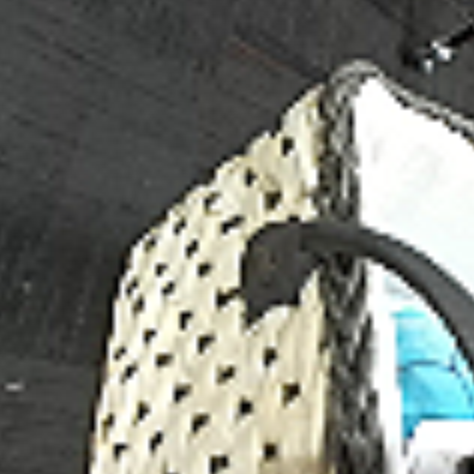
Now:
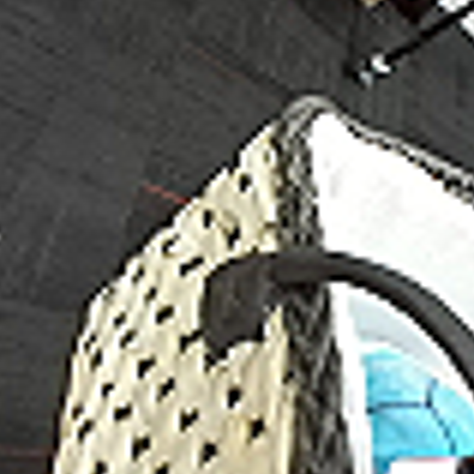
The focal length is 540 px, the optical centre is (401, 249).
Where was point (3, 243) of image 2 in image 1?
[34, 294]
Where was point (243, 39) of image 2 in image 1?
[292, 27]
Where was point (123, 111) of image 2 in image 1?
[163, 123]
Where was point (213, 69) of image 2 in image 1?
[261, 65]
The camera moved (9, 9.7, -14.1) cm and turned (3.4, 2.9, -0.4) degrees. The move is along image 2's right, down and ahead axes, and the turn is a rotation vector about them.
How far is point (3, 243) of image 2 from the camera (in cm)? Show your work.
Same point in image 1: (34, 294)
Lens distortion: small
With the camera's turn undone = (34, 294) rotated by (-3.4, -2.9, 0.4) degrees = (-11, 326)
Shift in y = 326 − 243 = 83 px
Pixels from centre = 326 − 249 = 77 px
Depth = (focal length × move down − pixels from centre × move ahead) / shift = (540 × 9.7 − 77 × (-14.1)) / 83 = (5238 − (-1085.7)) / 83 = 6323.7 / 83 = 76.2 cm
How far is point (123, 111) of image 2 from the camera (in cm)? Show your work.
Same point in image 1: (163, 123)
Lens distortion: small
With the camera's turn undone = (163, 123) rotated by (-3.4, -2.9, 0.4) degrees = (134, 152)
Shift in y = 152 − 111 = 41 px
Pixels from centre = 152 − 249 = -97 px
Depth = (focal length × move down − pixels from centre × move ahead) / shift = (540 × 9.7 − (-97) × (-14.1)) / 41 = (5238 − 1367.7) / 41 = 3870.3 / 41 = 94.4 cm
